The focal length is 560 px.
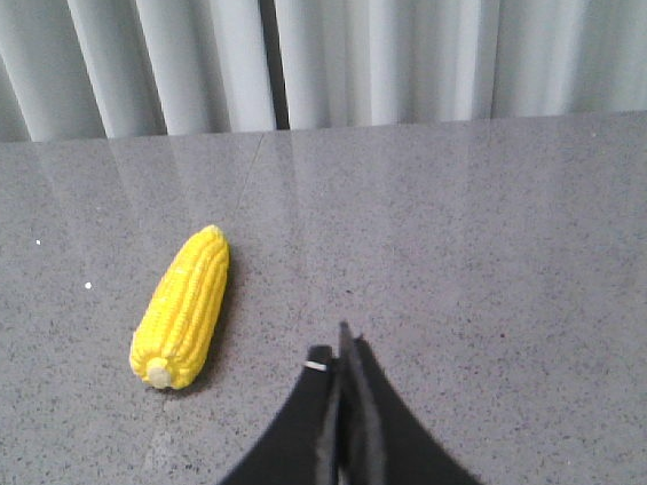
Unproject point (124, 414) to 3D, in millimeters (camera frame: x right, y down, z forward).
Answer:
(-132, 114, 381)

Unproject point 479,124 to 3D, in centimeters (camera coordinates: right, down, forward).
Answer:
(20.6, -15.7, 74.2)

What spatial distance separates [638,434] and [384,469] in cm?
33.4

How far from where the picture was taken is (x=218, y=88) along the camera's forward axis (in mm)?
789

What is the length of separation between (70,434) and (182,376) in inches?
3.07

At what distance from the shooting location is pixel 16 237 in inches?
23.06

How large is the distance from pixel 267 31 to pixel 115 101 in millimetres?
233

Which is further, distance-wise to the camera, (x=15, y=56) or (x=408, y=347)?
(x=15, y=56)

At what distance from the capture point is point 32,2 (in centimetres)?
71.8

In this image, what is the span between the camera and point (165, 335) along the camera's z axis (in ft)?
1.226

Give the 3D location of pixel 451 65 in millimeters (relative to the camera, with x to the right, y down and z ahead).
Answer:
(168, -231, 733)

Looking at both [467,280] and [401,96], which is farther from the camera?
[401,96]

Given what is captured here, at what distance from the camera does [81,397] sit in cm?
39.5

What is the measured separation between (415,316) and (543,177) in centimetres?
26.9

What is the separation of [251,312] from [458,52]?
461mm

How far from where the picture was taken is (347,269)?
1.630ft

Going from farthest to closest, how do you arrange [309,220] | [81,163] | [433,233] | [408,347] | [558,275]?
[81,163] → [309,220] → [433,233] → [558,275] → [408,347]

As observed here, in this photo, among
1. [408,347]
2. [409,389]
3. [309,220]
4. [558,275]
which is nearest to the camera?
[409,389]

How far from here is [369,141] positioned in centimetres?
72.3

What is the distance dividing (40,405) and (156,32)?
50.6cm

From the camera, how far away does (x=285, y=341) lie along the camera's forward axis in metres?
0.427

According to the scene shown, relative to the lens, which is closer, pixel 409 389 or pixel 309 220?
pixel 409 389

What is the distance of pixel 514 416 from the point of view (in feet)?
1.164
